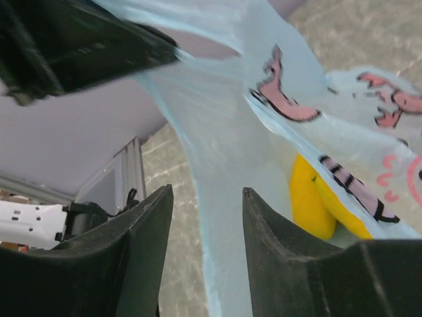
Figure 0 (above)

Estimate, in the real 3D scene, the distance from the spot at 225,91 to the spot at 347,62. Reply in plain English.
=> They're about 31.5cm apart.
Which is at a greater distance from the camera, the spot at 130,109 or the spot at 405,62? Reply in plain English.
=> The spot at 130,109 is further away.
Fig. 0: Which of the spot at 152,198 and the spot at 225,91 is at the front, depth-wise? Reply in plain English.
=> The spot at 152,198 is in front.
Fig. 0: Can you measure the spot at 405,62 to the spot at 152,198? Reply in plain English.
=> Approximately 40.7cm.
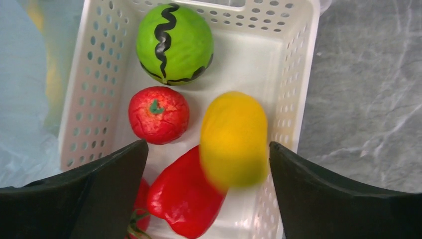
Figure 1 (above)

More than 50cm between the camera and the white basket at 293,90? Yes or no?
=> no
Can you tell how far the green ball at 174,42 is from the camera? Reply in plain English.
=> Its depth is about 19.5cm.
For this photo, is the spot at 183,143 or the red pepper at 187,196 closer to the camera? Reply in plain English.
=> The red pepper at 187,196 is closer.
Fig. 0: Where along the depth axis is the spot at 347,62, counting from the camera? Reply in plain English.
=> Around 43.3cm.
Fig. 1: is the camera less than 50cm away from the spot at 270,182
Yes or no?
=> yes
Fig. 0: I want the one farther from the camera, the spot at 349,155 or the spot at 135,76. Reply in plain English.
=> Looks like the spot at 135,76.
